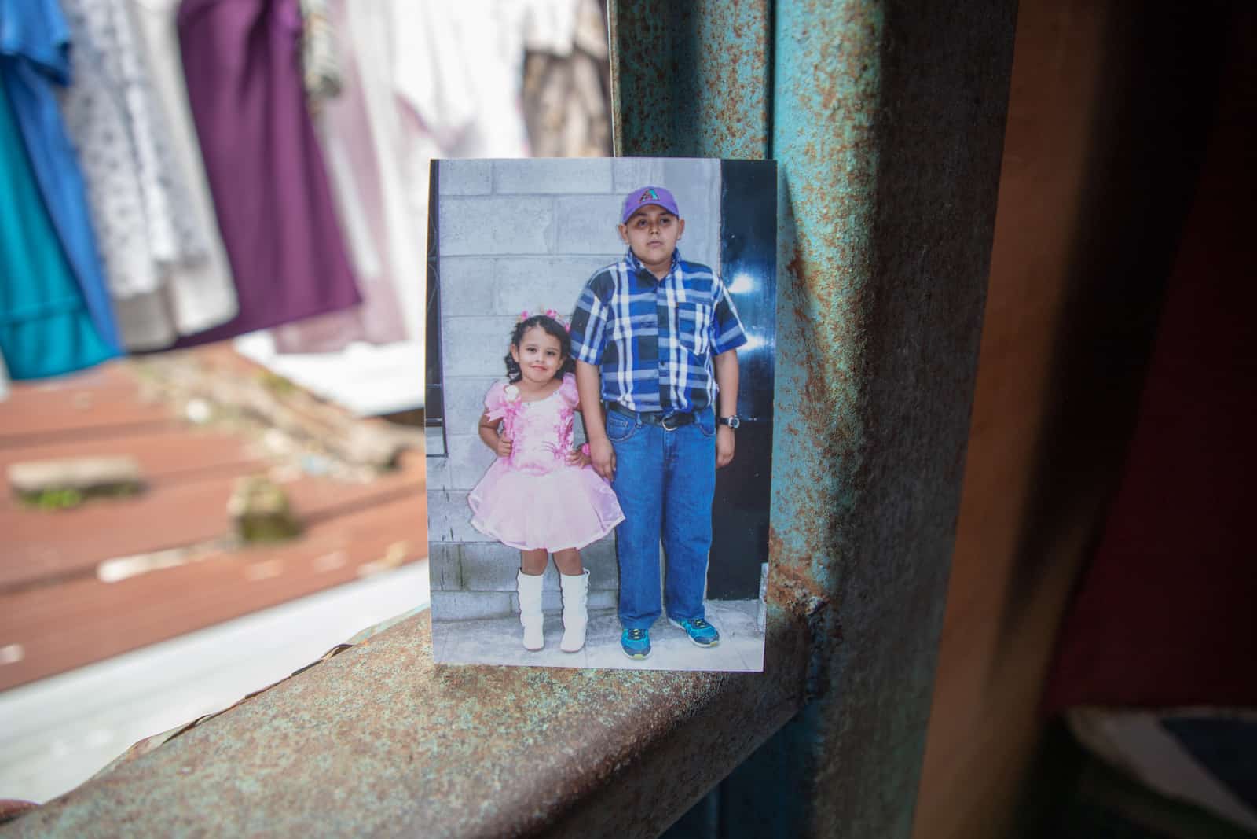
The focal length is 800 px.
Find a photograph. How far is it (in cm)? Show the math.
Pixel: (599, 411)
Opposite edges: (595, 664), (606, 159)
Apparent size = sqrt((606 - 595)**2 + (664 - 159)**2) = 505 px
Physical size ~ 15.0 cm
Distance from the camera = focal length * physical size / apparent size = 800 * 15.0 / 505 = 23.8 cm
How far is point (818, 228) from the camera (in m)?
0.236
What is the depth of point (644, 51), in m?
0.266
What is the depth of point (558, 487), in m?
0.239
